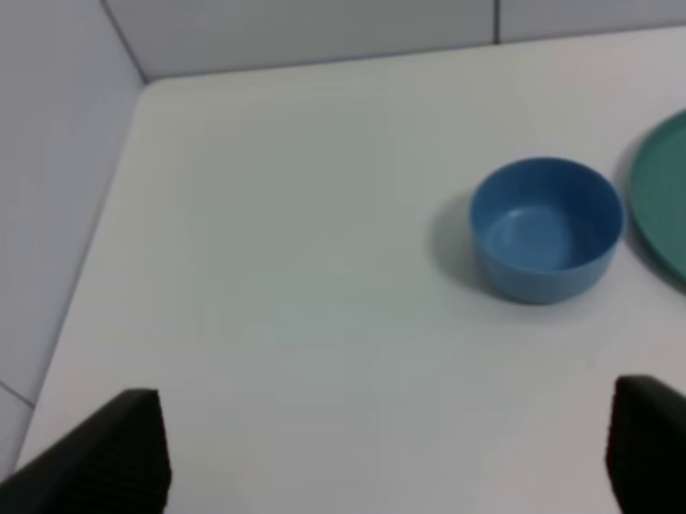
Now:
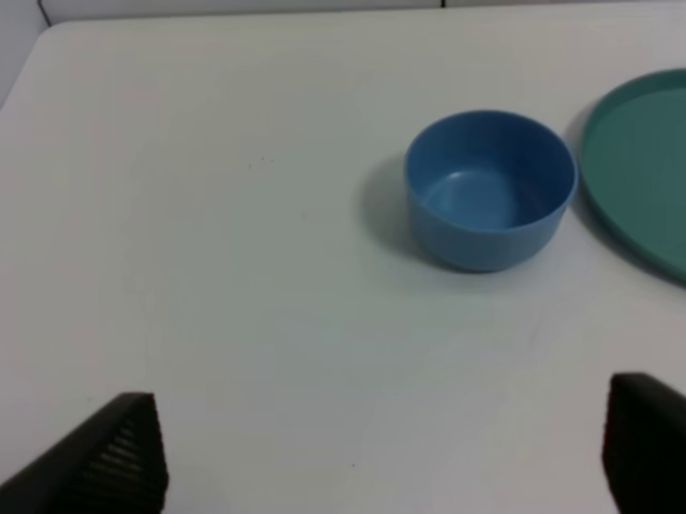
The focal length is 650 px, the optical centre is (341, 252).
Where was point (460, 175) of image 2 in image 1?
[520, 212]
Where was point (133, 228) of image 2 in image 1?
[236, 271]
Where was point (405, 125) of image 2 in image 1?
[468, 165]
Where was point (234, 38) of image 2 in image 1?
[309, 86]
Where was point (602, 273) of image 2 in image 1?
[652, 303]
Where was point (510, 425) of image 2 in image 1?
[569, 444]
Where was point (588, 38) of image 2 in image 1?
[640, 68]
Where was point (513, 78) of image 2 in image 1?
[568, 114]
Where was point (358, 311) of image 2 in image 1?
[432, 342]
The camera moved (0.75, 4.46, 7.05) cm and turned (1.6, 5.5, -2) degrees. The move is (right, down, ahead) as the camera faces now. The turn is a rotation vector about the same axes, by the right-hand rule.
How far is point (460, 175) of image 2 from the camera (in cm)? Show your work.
Match in image 1: (520, 212)
Lens distortion: small
With the camera's turn undone = (520, 212) rotated by (-1.6, -5.5, 2) degrees = (455, 236)
Shift in y = 236 - 175 = 61 px
Pixels from centre = 236 - 252 = -16 px
Depth = (focal length × move down - pixels from centre × move ahead) / shift = (650 × 4.46 - (-16) × 7.05) / 61 = (2899 - (-112.8)) / 61 = 3011.8 / 61 = 49.4 cm
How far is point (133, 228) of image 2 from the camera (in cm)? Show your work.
Match in image 1: (236, 271)
Lens distortion: small
With the camera's turn undone = (236, 271) rotated by (-1.6, -5.5, 2) degrees = (170, 285)
Shift in y = 285 - 228 = 57 px
Pixels from centre = 285 - 252 = 33 px
Depth = (focal length × move down - pixels from centre × move ahead) / shift = (650 × 4.46 - 33 × 7.05) / 57 = (2899 - 232.65) / 57 = 2666.35 / 57 = 46.8 cm
